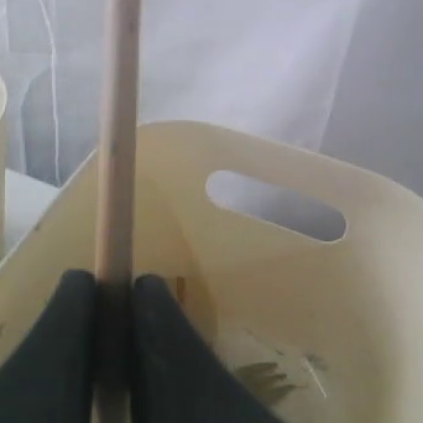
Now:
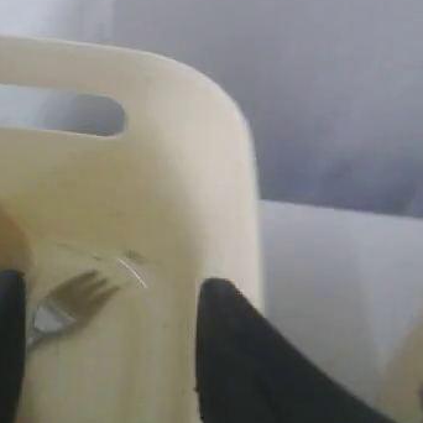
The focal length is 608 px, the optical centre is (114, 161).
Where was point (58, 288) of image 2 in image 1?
[242, 369]
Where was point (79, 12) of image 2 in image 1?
[300, 121]
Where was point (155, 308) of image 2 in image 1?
[332, 416]
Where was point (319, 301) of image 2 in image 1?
out of view
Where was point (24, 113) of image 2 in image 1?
[220, 198]
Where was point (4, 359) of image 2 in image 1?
on the gripper
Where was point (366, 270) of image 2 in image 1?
out of view
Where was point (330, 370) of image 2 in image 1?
on the gripper
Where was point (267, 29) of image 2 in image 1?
out of view
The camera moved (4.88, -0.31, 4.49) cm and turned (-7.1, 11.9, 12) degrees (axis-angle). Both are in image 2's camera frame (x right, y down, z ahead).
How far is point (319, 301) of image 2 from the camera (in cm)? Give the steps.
In image 1: out of view, so can't triangulate
Depth by eye ≈ 35.9 cm
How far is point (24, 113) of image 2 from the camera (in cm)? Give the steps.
In image 1: (220, 198)
Lens distortion: small
With the camera's turn undone = (220, 198) rotated by (7.1, -11.9, -12) degrees = (91, 113)
Shift in x = 91 - 24 = 67 px
Pixels from centre = 91 - 114 = -23 px
Depth = (focal length * move right - pixels from centre * move ahead) / shift = (608 * 4.88 - (-23) * 4.49) / 67 = (2967.04 - (-103.27)) / 67 = 3070.31 / 67 = 45.8 cm
